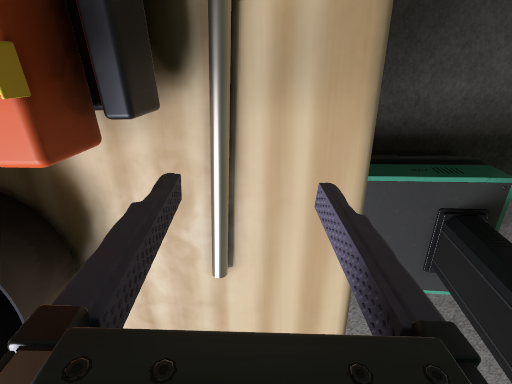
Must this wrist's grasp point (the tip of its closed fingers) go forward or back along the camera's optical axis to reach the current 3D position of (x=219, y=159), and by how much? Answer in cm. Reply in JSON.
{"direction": "forward", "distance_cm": 6.0}

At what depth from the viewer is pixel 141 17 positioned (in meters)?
0.178

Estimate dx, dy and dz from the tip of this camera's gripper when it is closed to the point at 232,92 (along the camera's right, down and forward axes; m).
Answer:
(-0.015, -0.077, 0.052)

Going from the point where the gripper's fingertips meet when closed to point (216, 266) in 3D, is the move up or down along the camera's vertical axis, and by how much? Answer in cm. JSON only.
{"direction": "down", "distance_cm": 7.4}

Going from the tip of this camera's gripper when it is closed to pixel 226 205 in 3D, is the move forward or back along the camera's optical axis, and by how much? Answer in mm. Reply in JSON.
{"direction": "forward", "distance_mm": 82}

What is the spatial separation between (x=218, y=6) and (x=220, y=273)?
22.4 cm

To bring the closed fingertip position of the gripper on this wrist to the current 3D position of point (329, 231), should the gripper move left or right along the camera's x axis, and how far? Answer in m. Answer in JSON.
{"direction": "right", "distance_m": 0.040}

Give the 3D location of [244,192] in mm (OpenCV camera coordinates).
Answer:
(-10, 0, 255)

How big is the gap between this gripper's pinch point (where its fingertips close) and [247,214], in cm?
9.9

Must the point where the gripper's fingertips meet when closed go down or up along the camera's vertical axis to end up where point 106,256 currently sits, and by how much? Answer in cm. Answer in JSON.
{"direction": "down", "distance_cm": 2.2}

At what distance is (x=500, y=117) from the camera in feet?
2.857

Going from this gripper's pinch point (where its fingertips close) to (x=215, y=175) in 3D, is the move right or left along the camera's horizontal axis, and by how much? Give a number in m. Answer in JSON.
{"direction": "left", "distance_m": 0.030}

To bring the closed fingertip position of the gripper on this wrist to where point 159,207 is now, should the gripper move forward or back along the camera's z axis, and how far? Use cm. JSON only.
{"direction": "back", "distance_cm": 4.3}

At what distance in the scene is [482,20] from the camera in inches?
30.54

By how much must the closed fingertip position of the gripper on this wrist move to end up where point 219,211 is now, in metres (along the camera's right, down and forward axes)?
(-0.029, 0.018, 0.081)

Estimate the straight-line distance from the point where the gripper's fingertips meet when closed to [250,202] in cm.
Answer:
9.1

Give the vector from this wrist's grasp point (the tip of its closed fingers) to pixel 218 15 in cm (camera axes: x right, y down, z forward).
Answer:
(-2.1, -11.6, 1.8)

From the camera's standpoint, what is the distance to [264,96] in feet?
0.717
